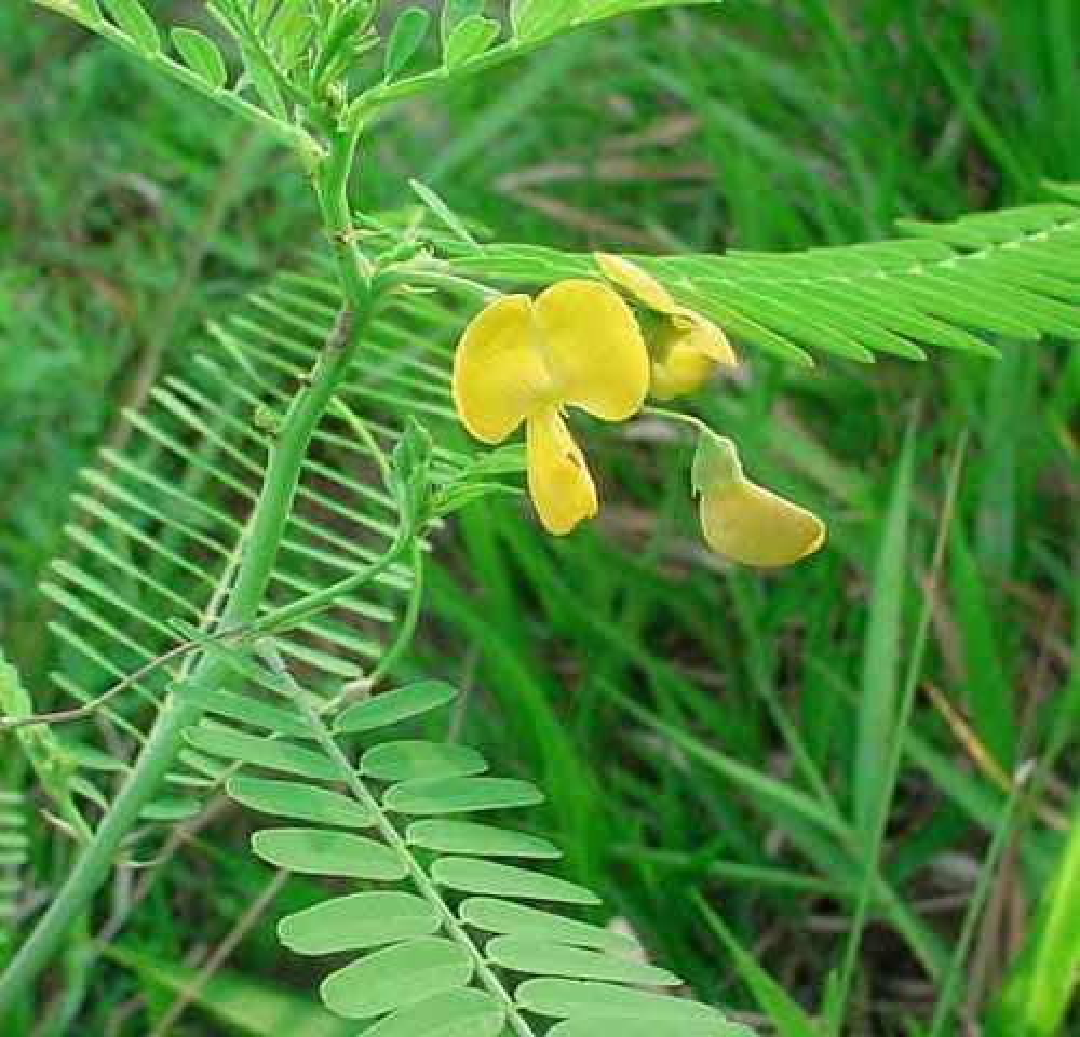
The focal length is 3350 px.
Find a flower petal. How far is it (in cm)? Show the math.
Location: (500, 370)
Edges: (489, 441), (513, 297)
Apparent size = √((513 − 489)² + (441 − 297)²) = 146 px
Real size ≈ 1.3 cm
Depth = focal length × real size / apparent size = 3350 × 1.3 / 146 = 29.8 cm
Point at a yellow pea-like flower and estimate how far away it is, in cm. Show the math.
Location: (549, 383)
Edges: (545, 528), (560, 281)
Apparent size = √((560 − 545)² + (528 − 281)²) = 247 px
Real size ≈ 2.1 cm
Depth = focal length × real size / apparent size = 3350 × 2.1 / 247 = 28.5 cm
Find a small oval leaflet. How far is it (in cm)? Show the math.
Location: (608, 1001)
Edges: (515, 992), (722, 1018)
Apparent size = √((722 − 515)² + (1018 − 992)²) = 209 px
Real size ≈ 1.8 cm
Depth = focal length × real size / apparent size = 3350 × 1.8 / 209 = 28.9 cm
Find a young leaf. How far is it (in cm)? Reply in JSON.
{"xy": [264, 81], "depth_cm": 31.0}
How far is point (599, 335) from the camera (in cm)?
28.8
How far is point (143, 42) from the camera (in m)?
0.31
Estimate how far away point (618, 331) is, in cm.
28.8
